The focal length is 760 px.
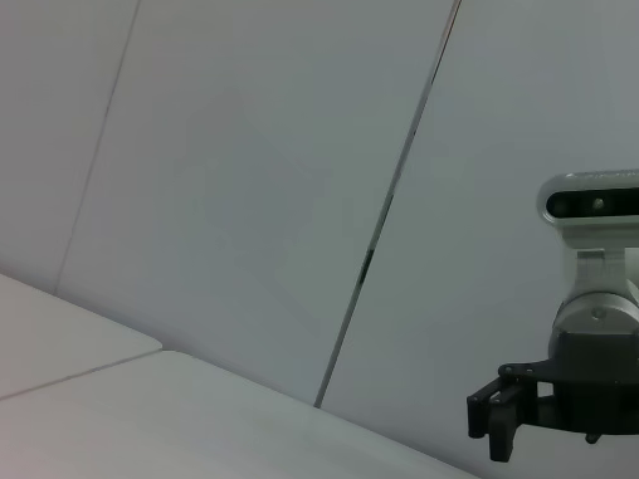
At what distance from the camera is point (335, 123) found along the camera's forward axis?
0.916 m

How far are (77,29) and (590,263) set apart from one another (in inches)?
30.65

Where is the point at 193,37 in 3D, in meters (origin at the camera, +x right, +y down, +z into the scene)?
(-0.159, -0.255, 0.973)

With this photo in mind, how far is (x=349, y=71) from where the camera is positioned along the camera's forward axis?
2.988ft

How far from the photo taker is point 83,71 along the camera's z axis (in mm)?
1021

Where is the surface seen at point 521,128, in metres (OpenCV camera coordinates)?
(0.221, -0.121, 0.852)

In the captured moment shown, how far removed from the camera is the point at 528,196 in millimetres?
849

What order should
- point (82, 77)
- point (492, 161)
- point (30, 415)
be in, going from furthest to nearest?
point (82, 77)
point (492, 161)
point (30, 415)

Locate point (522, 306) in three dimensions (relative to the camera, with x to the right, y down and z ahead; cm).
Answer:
(22.4, 7.4, 85.1)

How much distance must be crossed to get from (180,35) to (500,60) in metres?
0.397

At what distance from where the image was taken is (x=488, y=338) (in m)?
0.862

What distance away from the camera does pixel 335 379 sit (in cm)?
91.6

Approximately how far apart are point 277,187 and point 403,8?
0.832 ft

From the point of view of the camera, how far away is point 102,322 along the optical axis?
0.976m

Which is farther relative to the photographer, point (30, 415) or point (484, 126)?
point (484, 126)

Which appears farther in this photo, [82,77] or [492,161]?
[82,77]

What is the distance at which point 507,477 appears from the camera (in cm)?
86.6

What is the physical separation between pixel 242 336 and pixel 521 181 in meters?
0.382

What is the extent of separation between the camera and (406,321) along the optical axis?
2.919ft

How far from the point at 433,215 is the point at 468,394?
0.679 ft

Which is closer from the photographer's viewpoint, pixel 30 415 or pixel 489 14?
pixel 30 415

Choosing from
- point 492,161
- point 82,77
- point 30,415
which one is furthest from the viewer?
point 82,77

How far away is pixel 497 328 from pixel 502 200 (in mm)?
143
